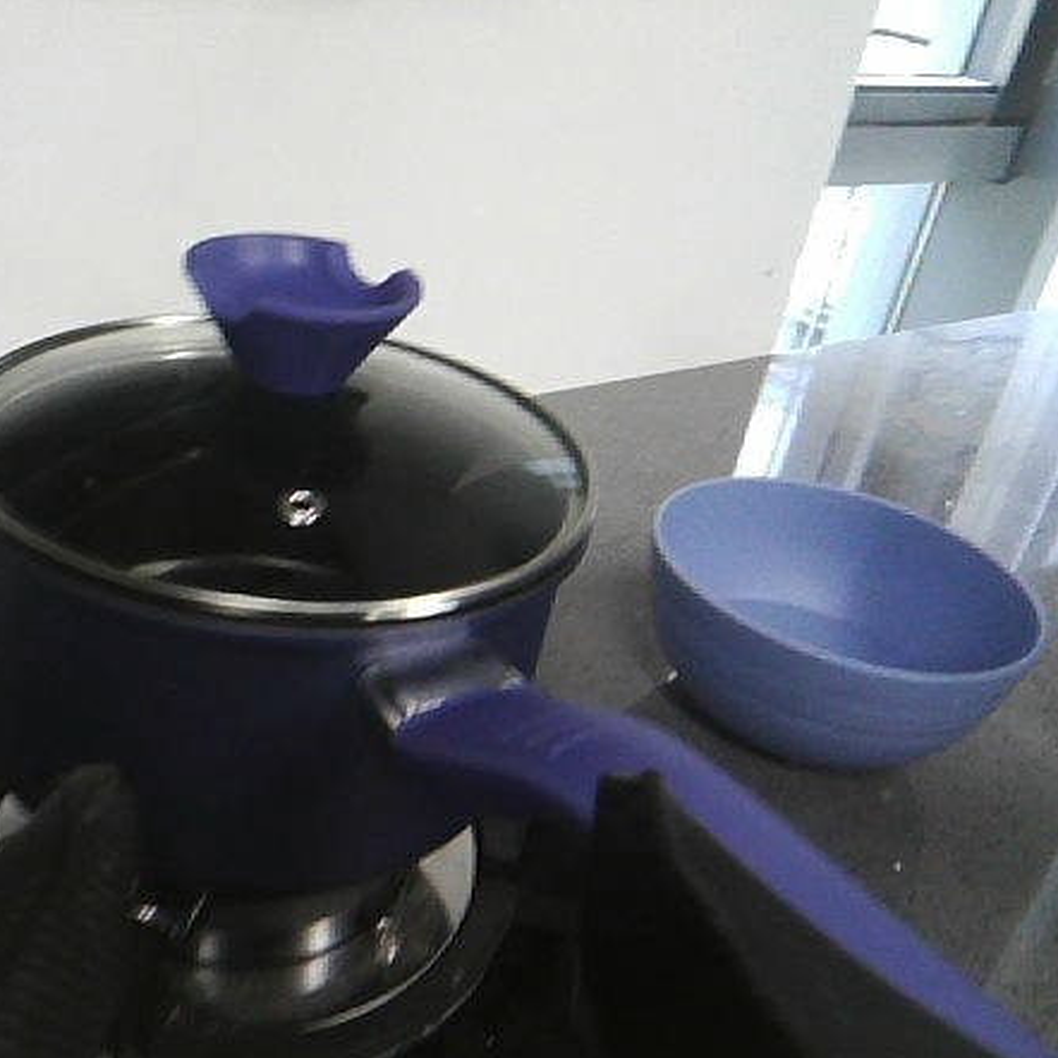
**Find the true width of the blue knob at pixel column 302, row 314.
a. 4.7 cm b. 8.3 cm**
a

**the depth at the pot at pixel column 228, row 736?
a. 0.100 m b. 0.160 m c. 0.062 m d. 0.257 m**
d

